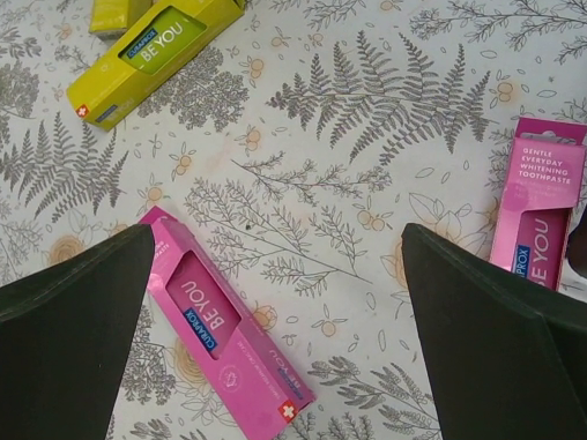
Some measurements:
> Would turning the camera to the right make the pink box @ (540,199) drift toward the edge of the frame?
No
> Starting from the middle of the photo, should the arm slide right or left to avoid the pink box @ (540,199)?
Left
